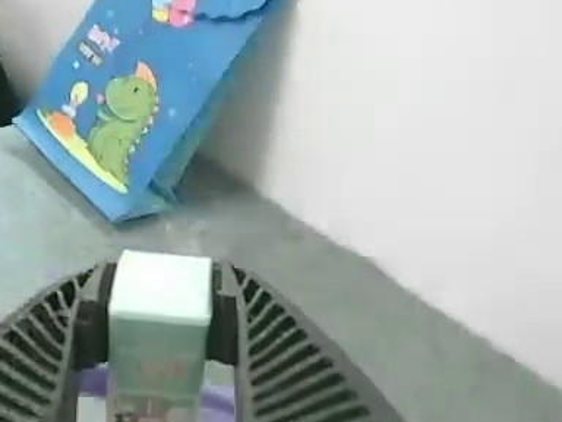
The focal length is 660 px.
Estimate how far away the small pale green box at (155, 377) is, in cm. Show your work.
Physical size ~ 1.8 cm
Edge pixels: (108, 375), (203, 380)
Apparent size = sqrt((203 - 108)**2 + (380 - 375)**2) = 95 px
Depth = focal length * physical size / apparent size = 660 * 1.8 / 95 = 12.5 cm
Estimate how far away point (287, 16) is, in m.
0.582
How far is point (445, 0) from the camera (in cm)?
47.7
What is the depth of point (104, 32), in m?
0.656
